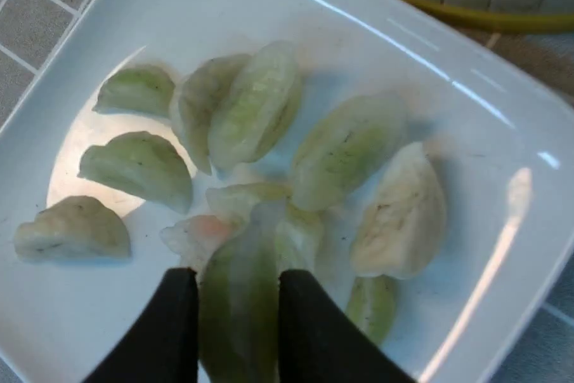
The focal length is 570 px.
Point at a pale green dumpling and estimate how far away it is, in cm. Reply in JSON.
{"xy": [137, 89], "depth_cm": 28.8}
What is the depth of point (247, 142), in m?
0.258
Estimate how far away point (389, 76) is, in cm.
26.5
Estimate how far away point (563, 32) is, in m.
0.253
